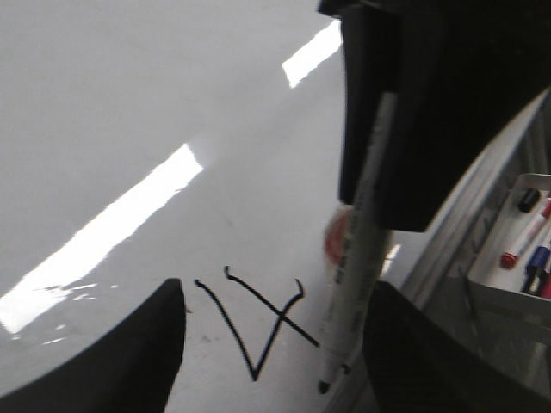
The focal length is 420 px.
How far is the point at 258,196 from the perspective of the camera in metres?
0.29

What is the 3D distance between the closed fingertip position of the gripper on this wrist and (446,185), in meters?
0.07

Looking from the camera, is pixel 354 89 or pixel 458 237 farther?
pixel 458 237

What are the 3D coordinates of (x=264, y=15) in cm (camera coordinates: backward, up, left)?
(-39.9, 16.3, 1.0)

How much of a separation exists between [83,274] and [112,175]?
6.7 centimetres

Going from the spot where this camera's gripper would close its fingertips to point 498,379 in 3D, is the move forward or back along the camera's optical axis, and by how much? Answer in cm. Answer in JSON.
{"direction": "back", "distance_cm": 4.4}

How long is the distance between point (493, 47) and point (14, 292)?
9.49 inches

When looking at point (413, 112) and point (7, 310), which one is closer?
point (413, 112)

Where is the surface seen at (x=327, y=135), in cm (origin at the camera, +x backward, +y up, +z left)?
(-33.3, 4.2, -4.1)

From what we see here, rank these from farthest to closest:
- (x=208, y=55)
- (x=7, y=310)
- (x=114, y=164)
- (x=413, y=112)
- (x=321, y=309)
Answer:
(x=208, y=55) > (x=114, y=164) > (x=321, y=309) > (x=7, y=310) > (x=413, y=112)

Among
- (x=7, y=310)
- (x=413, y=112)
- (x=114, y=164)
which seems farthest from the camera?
(x=114, y=164)

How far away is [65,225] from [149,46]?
6.61 inches

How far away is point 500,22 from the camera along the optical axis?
10.9cm

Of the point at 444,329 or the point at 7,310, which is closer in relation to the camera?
the point at 7,310

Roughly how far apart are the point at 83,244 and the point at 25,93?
12.4cm

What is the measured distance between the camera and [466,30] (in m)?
0.11

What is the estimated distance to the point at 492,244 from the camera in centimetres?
48.5

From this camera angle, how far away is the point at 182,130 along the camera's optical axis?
30.4cm

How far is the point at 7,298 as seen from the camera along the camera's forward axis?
0.724 feet

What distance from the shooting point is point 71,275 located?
0.23 metres

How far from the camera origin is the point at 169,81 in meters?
0.33

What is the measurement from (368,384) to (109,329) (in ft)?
0.46

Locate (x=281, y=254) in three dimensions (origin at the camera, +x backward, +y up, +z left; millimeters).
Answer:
(-268, -41, -4)

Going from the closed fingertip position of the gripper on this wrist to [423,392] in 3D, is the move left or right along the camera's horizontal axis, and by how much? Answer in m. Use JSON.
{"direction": "right", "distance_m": 0.027}

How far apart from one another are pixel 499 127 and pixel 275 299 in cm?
16.0

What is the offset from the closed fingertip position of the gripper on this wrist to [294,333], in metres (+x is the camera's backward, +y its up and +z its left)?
(-0.126, -0.049, -0.011)

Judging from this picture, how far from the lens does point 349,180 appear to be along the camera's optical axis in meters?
0.16
